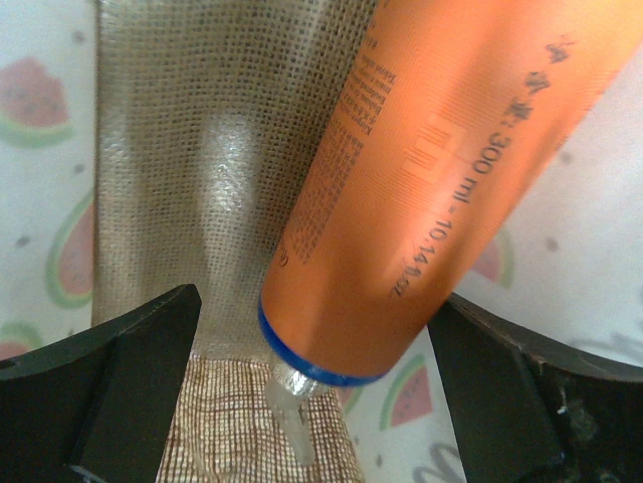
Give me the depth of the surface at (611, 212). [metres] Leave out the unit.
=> 0.094
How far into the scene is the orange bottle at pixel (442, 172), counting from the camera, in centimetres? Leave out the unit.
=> 8.7
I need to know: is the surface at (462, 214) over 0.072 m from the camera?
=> Yes
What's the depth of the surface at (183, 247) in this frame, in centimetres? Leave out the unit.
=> 15.9
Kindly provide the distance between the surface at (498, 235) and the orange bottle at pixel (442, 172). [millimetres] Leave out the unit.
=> 42
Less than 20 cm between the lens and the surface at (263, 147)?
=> Yes
